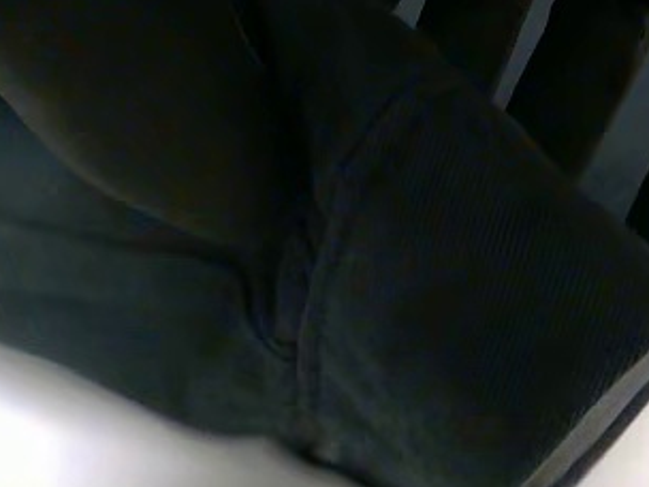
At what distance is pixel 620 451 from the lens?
0.724 ft

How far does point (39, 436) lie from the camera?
0.18 m

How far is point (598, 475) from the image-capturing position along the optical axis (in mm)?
214

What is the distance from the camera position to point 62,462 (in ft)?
0.58

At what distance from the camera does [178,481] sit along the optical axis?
18.0 centimetres
